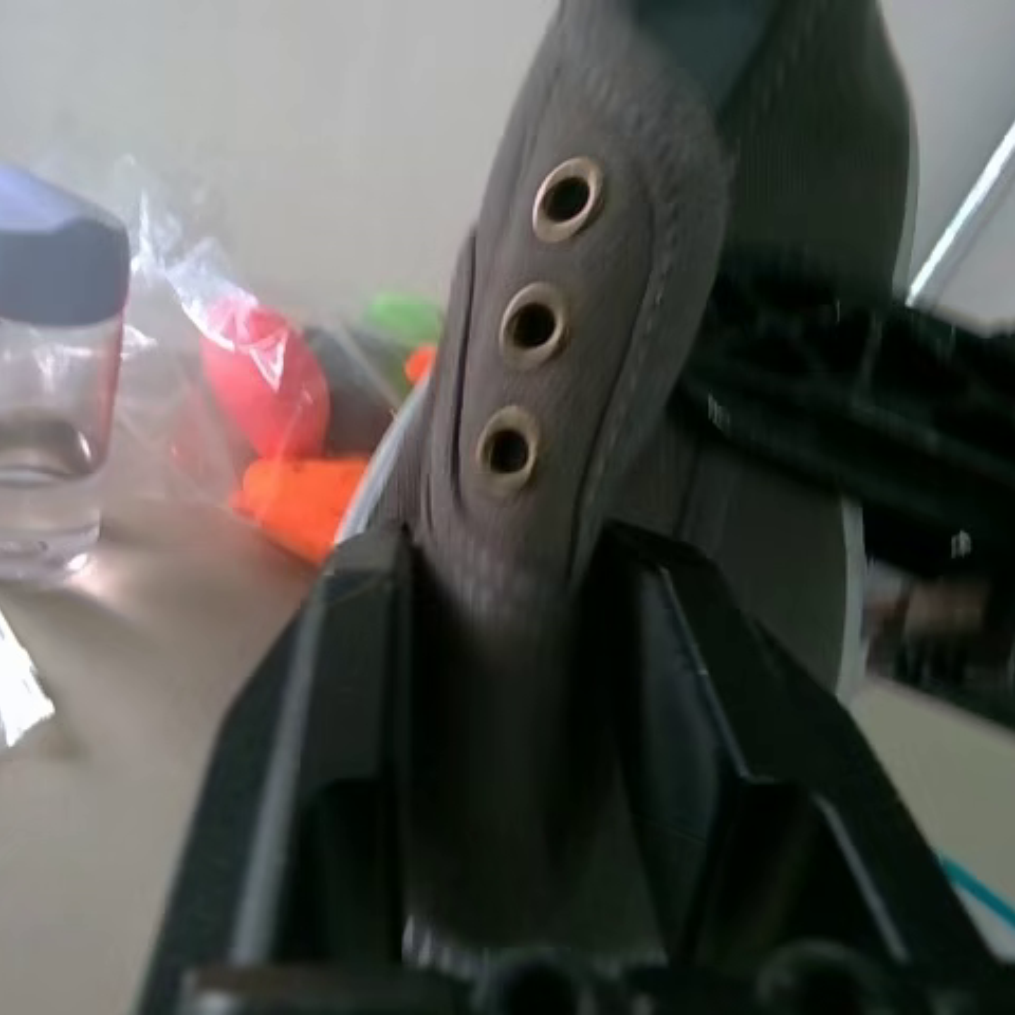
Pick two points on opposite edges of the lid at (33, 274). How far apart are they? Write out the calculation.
True span ≈ 4.1 cm
Edge pixels: (25, 323), (49, 185)
Span in pixels = √((49 − 25)² + (323 − 185)²) = 140 px
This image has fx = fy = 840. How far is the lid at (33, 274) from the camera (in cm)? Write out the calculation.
Distance from the camera = focal length × true span / span in pixels = 840 × 4.1 / 140 = 24.6 cm
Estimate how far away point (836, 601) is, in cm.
10.3
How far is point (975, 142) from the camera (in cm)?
79.3
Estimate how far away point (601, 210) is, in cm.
6.7
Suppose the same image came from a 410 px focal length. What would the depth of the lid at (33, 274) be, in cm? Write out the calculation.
Distance from the camera = focal length × true span / span in pixels = 410 × 4.1 / 140 = 12.0 cm
